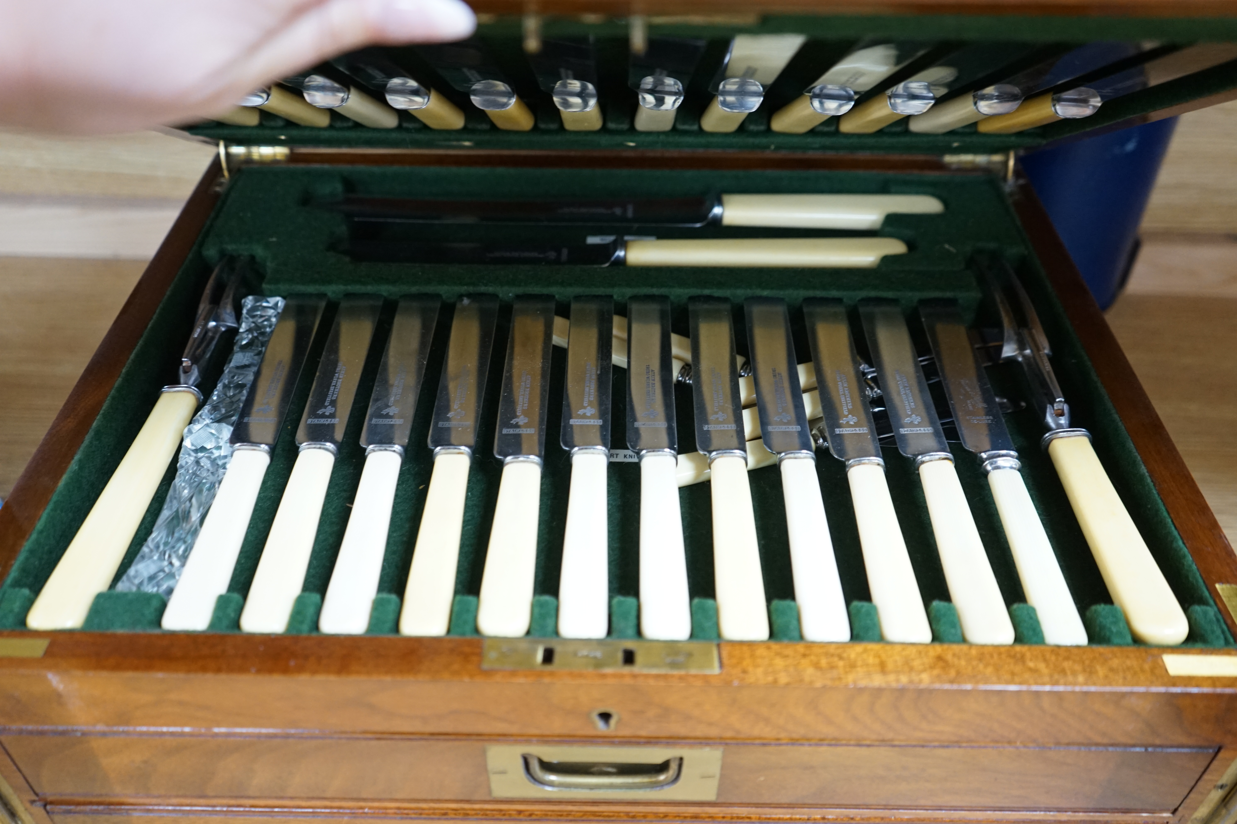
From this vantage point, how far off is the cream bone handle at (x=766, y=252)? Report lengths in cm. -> 66.4 cm.
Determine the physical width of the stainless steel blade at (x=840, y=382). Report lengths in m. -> 0.023 m.
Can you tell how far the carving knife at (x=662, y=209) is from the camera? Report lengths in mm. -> 682 mm.
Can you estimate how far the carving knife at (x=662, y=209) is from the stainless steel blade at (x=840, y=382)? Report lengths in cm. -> 16.5 cm.
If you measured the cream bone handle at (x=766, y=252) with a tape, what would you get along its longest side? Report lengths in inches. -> 6.1 in.
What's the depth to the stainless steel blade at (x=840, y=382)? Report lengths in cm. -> 58.3 cm.
